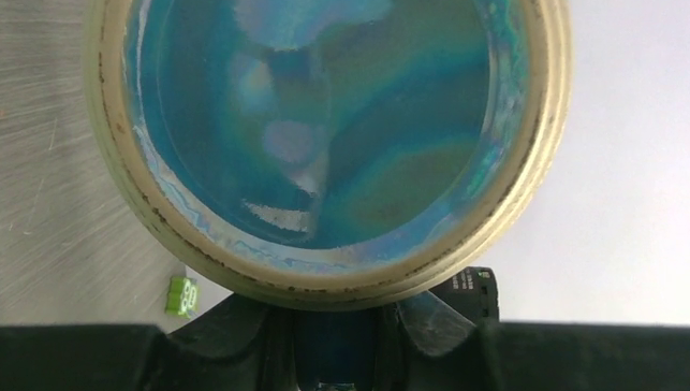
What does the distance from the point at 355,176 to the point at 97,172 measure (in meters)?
0.42

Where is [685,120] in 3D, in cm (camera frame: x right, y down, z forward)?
(42.4, -9.3, 57.4)

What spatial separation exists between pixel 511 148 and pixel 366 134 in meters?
0.03

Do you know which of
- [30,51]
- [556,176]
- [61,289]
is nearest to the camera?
[30,51]

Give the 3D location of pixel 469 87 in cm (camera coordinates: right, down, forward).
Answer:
(2.3, -2.0, 8.6)

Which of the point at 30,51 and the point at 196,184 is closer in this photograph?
the point at 196,184

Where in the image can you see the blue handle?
(334, 355)

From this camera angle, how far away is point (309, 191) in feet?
0.30

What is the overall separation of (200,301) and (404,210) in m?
0.70

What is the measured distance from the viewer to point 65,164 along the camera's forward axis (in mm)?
389

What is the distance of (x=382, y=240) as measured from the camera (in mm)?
89

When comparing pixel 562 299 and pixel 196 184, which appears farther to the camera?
pixel 562 299

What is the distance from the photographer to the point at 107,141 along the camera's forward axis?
0.09m

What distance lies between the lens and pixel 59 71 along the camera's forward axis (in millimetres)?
372

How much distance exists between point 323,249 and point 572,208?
0.62m

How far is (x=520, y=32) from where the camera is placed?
7.7 cm

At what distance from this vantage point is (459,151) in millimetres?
88

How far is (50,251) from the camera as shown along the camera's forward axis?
0.38m
